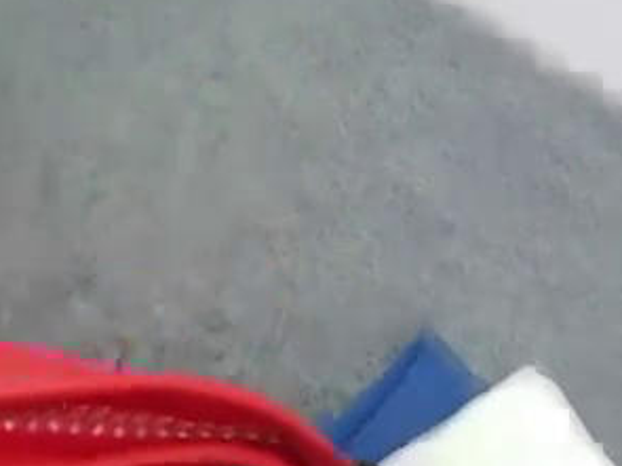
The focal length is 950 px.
Range to the point at (x=370, y=429) in centimeters? Return JSON.
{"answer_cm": 30.7}
In terms of depth, which comes first from the camera: the point at (x=237, y=64) or the point at (x=357, y=412)? Return JSON.
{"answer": "point at (x=357, y=412)"}
Distance from the point at (x=370, y=429) to the point at (x=237, y=64) in centimeters? Return JSON.
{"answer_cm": 15.6}
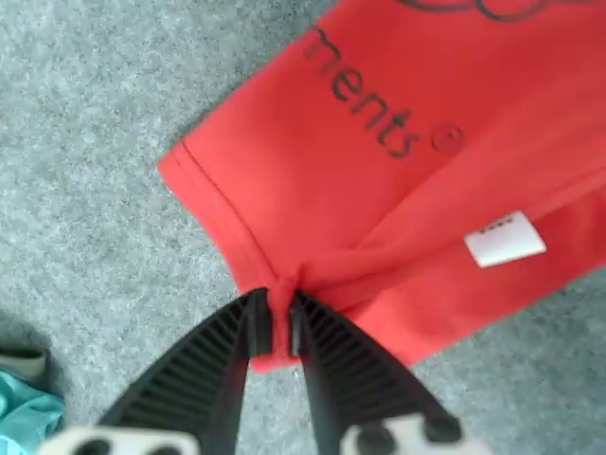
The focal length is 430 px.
Range to the point at (x=127, y=26) in centimeters? Return JSON.
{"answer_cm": 16.9}
Distance from the point at (x=55, y=338) to the point at (x=97, y=207) in centimeters? Return JSON.
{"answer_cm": 7.6}
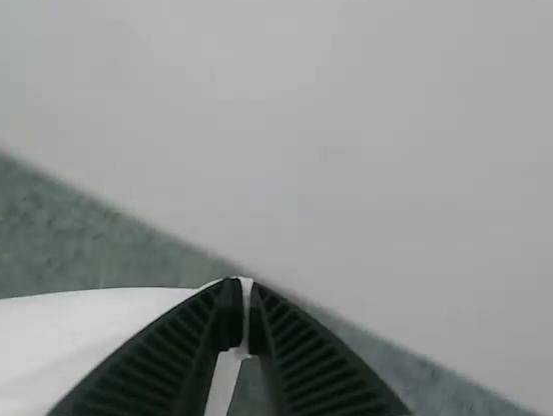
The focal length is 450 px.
Range to the point at (x=103, y=391) in centimeters? Return JSON.
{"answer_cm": 8.2}
Distance from the point at (x=335, y=408) to the point at (x=394, y=372) in centimeters? Return JSON.
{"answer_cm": 29.8}
